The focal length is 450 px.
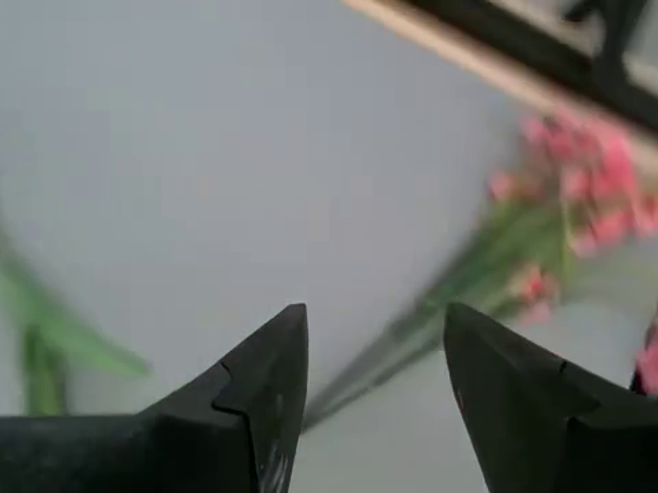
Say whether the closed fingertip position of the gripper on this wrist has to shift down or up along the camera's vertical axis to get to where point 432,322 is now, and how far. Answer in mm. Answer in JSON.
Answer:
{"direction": "down", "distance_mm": 28}

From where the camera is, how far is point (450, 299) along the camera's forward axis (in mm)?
273

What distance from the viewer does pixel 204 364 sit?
0.259 m

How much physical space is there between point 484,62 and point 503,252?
13.0 centimetres

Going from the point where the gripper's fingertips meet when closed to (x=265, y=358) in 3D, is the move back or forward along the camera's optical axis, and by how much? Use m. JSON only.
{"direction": "back", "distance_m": 0.034}

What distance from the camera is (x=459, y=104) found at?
29.1cm

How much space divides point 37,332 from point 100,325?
0.032 metres

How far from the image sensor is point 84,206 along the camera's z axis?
26.4cm

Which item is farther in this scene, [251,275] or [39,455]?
[251,275]

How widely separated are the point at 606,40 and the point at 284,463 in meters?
0.313

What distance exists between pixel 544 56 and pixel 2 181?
346 millimetres

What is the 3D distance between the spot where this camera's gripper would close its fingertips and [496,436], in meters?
0.038

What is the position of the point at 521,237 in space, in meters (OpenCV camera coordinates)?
(0.120, -0.006, 0.275)

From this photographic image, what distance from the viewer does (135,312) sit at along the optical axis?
0.260 meters

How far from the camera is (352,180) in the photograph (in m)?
0.279

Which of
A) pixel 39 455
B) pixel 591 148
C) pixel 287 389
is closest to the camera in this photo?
pixel 39 455

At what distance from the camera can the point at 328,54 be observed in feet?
0.945

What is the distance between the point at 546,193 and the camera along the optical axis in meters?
0.283

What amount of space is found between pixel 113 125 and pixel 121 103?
0.015 metres

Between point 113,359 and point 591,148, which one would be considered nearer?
point 113,359

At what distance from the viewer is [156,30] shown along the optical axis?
280 millimetres

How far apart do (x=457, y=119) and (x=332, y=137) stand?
8.3cm

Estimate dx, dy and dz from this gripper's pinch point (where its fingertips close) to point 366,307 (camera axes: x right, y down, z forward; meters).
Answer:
(0.011, 0.018, 0.162)

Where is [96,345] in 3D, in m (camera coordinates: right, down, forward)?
(-0.133, 0.057, 0.255)

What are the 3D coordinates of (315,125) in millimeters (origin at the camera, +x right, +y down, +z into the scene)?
(-8, -77, 282)

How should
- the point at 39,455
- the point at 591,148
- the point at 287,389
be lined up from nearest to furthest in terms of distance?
the point at 39,455, the point at 287,389, the point at 591,148

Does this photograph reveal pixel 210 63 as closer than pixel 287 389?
No
